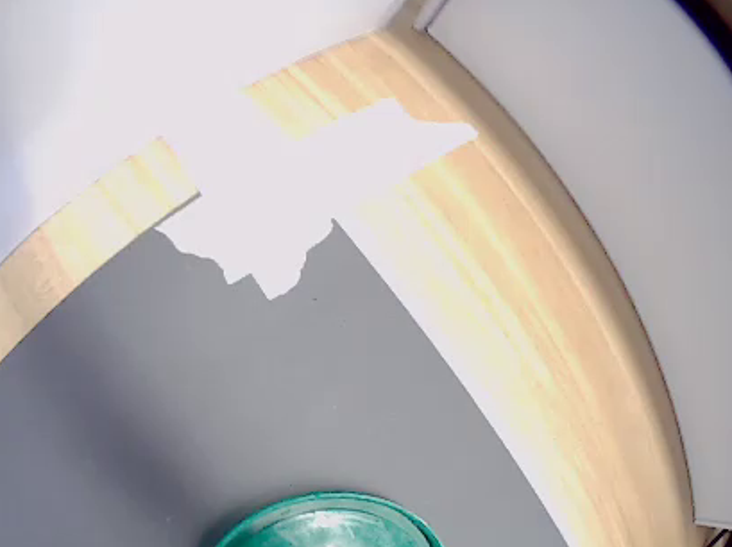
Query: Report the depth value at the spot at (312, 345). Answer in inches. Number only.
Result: 6.1
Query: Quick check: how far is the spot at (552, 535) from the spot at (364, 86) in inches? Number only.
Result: 7.7
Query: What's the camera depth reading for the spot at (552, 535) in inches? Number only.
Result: 6.4
